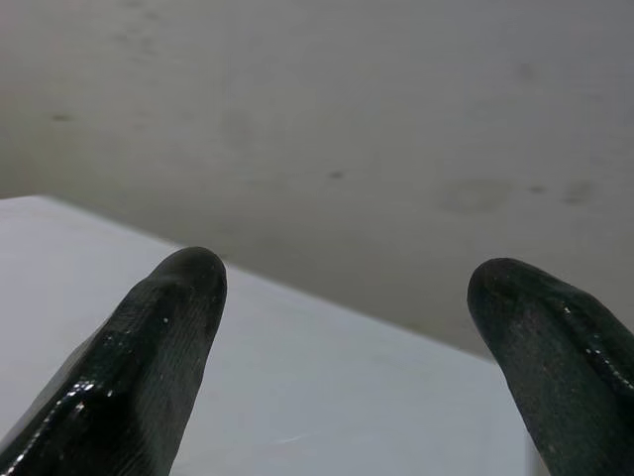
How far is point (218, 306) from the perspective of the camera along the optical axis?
0.097 m

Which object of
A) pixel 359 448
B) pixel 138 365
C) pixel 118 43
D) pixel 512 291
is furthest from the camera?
pixel 118 43

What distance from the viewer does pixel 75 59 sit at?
819mm

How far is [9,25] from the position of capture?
861mm

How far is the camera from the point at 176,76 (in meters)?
0.768

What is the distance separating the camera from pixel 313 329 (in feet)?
1.293

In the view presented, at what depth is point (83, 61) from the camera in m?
0.815

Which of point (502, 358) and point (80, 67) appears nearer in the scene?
point (502, 358)

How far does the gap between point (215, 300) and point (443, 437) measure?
26.3cm

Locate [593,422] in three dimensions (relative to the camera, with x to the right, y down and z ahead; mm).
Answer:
(42, 29, 62)

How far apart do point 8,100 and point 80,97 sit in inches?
9.06

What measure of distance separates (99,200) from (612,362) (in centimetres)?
98.0

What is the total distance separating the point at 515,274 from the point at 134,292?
0.079 meters

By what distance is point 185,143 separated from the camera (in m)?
0.789

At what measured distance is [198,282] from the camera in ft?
0.275

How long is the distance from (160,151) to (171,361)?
81.8 centimetres

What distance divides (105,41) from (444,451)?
0.906 meters

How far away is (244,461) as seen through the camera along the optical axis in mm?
248

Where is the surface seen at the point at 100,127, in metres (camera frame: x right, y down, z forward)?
(-0.459, -0.229, 0.833)

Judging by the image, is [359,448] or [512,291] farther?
[359,448]

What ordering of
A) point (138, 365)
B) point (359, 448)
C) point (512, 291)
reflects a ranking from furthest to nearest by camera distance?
point (359, 448) → point (512, 291) → point (138, 365)

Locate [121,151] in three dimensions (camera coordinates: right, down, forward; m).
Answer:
(-0.414, -0.179, 0.830)

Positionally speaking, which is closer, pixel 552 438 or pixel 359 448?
pixel 552 438
